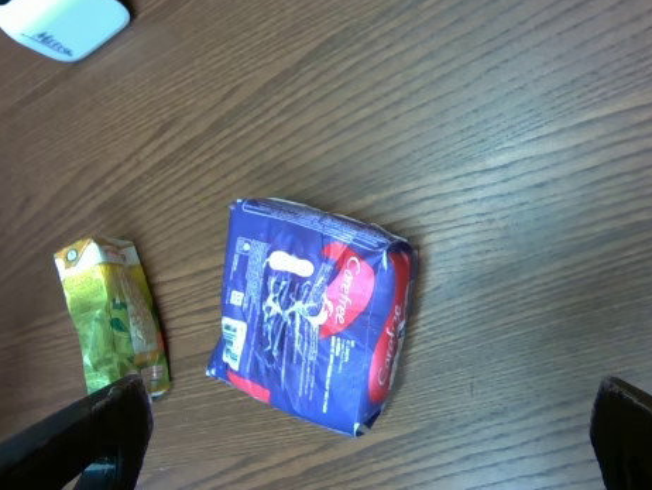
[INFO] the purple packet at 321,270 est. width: 0.119 m.
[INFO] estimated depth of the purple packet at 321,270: 0.273 m.
